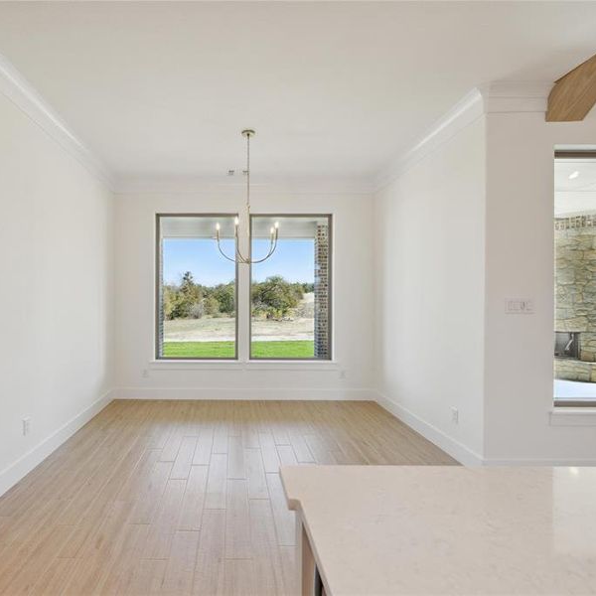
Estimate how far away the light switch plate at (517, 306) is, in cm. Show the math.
Edges: (504, 306), (534, 307)
Real size ≈ 22.0 cm
Size in the image = √((534 − 504)² + (307 − 306)²) = 30 px
Focal length ≈ 450 px
Depth = focal length × real size / size in the image = 450 × 22.0 / 30 = 330.0 cm
